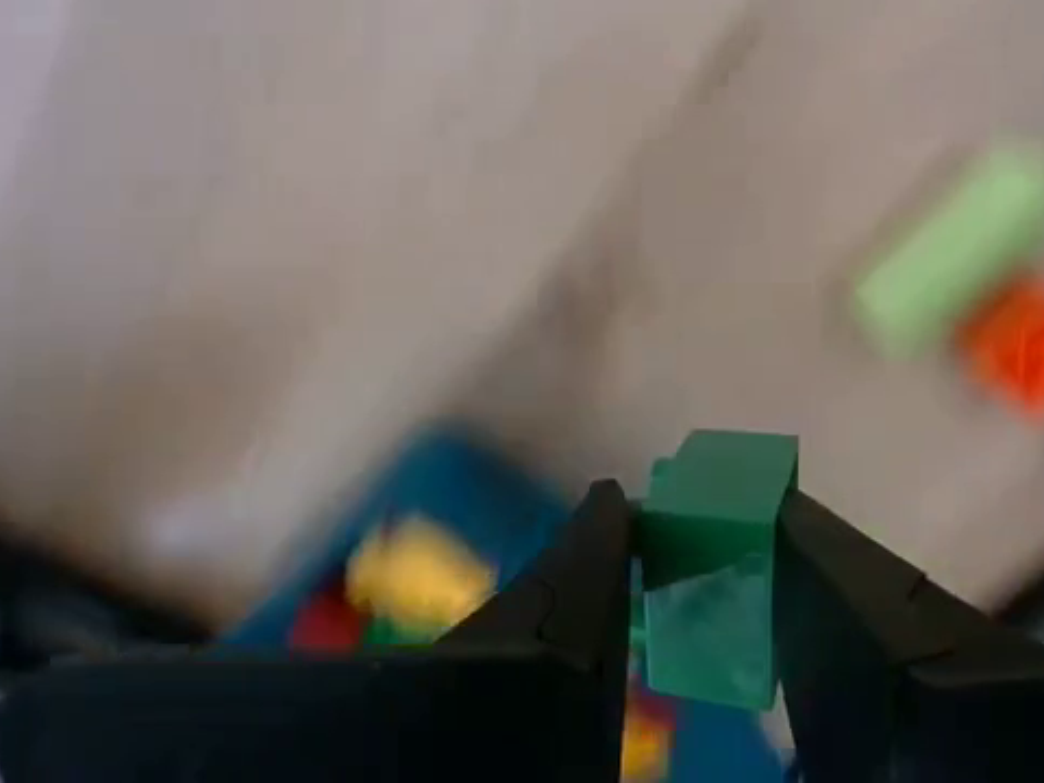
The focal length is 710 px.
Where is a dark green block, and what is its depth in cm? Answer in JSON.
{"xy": [721, 570], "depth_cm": 9.7}
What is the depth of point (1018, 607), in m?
0.290
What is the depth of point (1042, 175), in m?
0.211
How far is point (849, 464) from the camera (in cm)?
25.6
